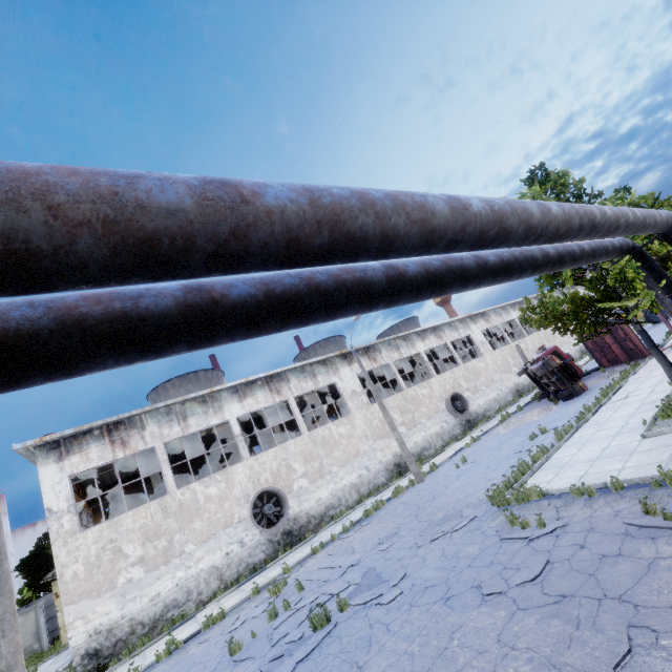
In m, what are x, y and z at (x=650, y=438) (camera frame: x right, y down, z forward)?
(9.07, 2.95, 9.69)

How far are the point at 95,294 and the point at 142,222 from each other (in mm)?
1078

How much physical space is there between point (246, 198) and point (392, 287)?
7.46 feet

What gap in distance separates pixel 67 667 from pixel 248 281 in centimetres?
2602

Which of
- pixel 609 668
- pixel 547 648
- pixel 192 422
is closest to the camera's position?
pixel 609 668

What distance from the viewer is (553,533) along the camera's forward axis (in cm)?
735

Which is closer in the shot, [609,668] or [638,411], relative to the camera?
[609,668]

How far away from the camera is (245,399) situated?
2139cm

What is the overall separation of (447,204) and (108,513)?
1802 inches

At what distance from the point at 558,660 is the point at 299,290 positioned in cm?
584

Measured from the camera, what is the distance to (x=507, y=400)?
108 feet

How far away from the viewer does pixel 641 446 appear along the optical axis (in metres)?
9.45

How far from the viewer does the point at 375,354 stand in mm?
28203

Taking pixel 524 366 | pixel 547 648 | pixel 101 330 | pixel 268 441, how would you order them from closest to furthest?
pixel 101 330, pixel 547 648, pixel 524 366, pixel 268 441

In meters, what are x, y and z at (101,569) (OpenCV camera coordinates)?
(-10.35, 10.30, 14.82)

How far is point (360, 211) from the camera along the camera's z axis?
2.39 meters

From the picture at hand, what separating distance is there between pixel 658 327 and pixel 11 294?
49554 mm

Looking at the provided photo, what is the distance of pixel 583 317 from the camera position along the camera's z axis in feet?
37.5

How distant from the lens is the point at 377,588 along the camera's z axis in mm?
8938

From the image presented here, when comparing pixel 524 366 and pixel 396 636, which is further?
pixel 524 366

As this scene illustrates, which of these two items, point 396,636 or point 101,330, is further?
point 396,636

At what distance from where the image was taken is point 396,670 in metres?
5.68

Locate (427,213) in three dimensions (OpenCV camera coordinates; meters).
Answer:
(0.77, -1.03, 2.83)
